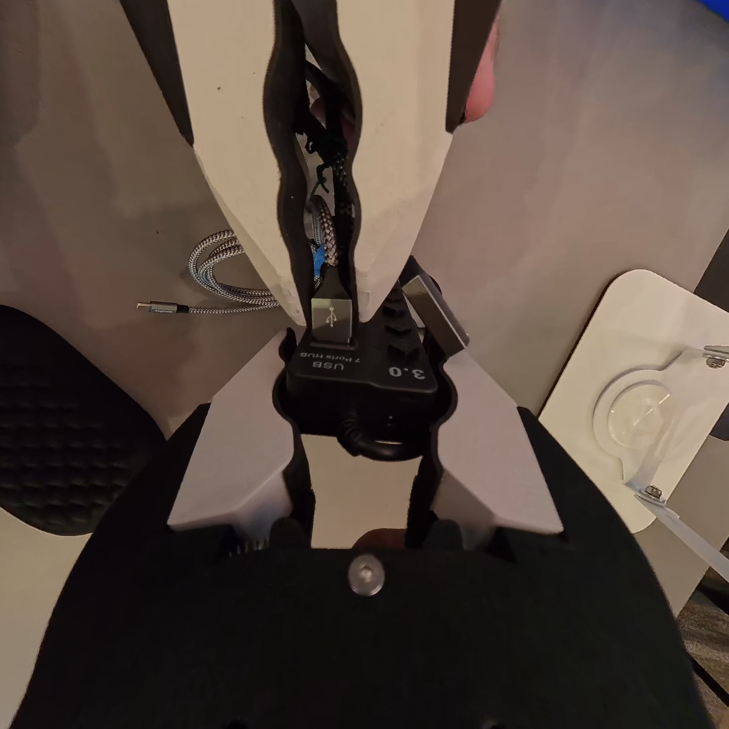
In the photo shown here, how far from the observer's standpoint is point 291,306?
97mm

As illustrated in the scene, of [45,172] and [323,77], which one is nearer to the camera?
[323,77]

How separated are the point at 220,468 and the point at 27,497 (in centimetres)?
29.0

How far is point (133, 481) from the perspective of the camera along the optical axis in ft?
0.22

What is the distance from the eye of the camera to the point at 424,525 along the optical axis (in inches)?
3.84

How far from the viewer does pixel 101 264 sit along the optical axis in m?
0.23

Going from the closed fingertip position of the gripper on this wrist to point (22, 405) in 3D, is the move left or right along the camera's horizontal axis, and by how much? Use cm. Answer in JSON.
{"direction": "left", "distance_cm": 25.0}

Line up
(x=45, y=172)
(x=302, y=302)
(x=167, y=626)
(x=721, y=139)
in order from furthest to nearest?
1. (x=721, y=139)
2. (x=45, y=172)
3. (x=302, y=302)
4. (x=167, y=626)

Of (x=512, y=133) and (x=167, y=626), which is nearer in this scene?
(x=167, y=626)

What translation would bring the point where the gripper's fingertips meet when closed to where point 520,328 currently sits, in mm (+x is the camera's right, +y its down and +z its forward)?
(134, -16, 111)

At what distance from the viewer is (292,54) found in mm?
77

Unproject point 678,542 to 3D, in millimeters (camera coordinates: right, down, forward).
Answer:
(329, 187, 321)

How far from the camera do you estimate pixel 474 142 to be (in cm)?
23.3

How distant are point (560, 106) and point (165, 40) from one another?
280 millimetres

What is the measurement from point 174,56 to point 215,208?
17.1 centimetres

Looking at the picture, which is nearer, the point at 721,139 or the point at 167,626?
the point at 167,626

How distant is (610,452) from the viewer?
0.932 feet

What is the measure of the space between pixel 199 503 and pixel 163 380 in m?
0.23

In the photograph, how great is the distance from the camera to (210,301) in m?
0.24

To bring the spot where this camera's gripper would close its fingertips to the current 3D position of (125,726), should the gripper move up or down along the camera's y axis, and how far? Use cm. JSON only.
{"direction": "down", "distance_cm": 5.7}

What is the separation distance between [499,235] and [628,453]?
0.23 meters

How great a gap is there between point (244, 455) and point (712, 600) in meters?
2.11

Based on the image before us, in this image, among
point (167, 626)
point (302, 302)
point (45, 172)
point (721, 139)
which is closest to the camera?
point (167, 626)

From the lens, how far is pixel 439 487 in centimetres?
7.1

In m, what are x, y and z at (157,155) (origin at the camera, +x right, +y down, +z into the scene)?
(-0.148, -0.149, 0.218)

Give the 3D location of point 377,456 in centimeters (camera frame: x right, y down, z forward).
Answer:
(0.3, 2.5, 8.2)

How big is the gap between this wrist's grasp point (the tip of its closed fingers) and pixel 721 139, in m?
0.34
